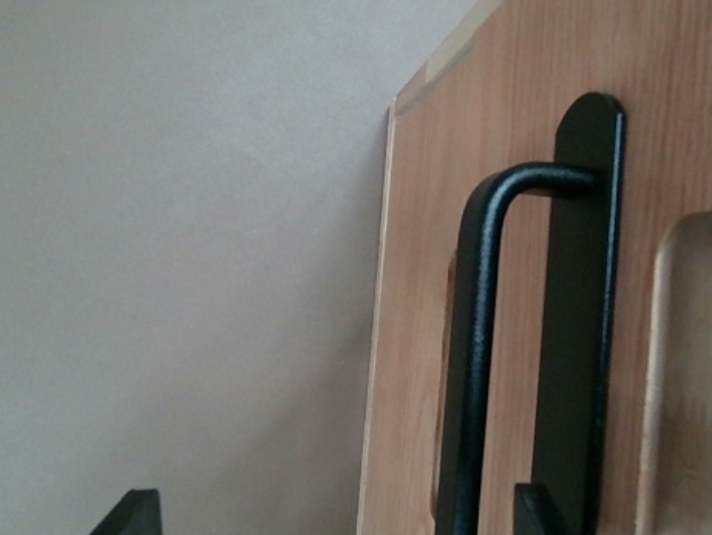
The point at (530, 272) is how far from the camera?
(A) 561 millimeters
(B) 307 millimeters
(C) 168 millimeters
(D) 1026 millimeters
(C) 168 millimeters
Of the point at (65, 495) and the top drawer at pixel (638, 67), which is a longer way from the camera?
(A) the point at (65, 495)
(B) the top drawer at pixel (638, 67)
(A) the point at (65, 495)
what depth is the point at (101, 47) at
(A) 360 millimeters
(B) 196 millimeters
(A) 360 millimeters
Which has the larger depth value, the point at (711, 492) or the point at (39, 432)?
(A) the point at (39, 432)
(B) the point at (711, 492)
(A) the point at (39, 432)
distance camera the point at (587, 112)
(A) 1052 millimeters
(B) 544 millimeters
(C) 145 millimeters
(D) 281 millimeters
(C) 145 millimeters
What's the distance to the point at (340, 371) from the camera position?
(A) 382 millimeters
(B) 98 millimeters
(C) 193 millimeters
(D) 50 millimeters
(A) 382 millimeters
